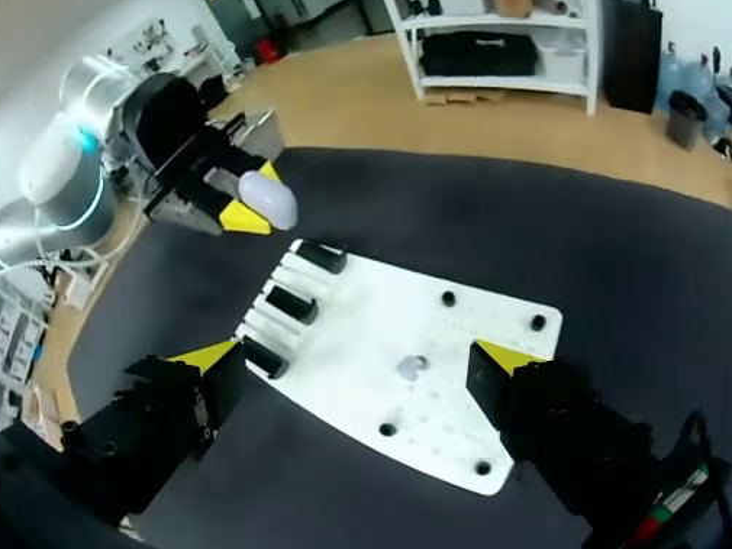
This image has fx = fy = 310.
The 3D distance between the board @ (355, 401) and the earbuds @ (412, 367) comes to seven centimetres.
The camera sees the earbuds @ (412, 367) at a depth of twenty-one centimetres.
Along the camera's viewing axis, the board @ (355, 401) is twenty-four centimetres out.
